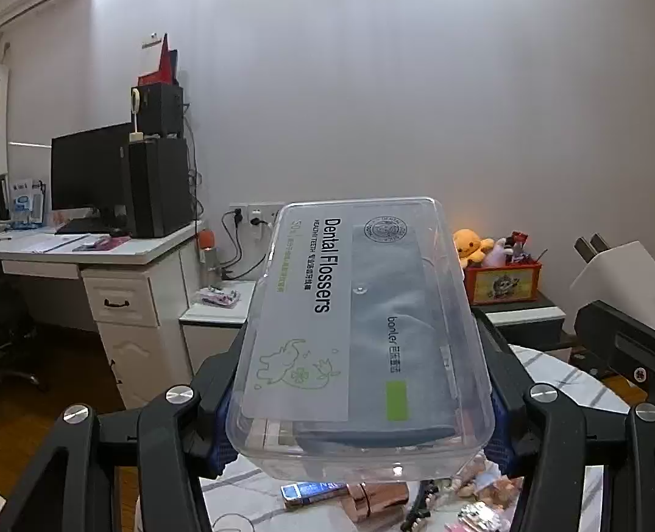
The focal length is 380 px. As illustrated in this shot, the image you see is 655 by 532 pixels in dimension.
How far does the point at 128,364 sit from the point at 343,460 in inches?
54.81

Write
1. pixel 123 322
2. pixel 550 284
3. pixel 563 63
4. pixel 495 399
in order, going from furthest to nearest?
pixel 550 284 > pixel 563 63 > pixel 123 322 > pixel 495 399

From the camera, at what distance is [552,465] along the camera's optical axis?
52 mm

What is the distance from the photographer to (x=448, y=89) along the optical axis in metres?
1.33

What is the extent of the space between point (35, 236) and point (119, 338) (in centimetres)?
74.8

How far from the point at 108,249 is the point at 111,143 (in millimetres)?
534

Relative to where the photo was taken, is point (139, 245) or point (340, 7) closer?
point (139, 245)

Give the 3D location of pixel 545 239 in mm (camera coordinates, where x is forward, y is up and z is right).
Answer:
(1480, 99, 972)

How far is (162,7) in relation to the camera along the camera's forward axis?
1.30 m

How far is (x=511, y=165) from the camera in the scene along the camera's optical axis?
4.595ft

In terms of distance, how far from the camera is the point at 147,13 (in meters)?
1.31

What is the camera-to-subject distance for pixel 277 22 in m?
1.30

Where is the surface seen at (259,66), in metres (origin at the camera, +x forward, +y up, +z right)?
(1.364, 0.805, -0.292)

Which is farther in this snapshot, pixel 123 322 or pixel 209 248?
pixel 209 248

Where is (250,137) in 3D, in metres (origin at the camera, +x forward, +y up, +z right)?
(1.450, 0.519, -0.324)

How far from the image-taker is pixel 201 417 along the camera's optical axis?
0.244 feet

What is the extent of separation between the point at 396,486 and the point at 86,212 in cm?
181.5

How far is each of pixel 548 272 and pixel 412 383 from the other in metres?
1.76

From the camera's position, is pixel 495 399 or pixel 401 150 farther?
pixel 401 150

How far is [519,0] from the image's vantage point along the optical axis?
1.18 meters

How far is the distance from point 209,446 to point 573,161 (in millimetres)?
1780

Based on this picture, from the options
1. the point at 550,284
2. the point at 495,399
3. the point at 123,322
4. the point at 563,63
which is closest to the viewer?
the point at 495,399

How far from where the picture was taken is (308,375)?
78 millimetres
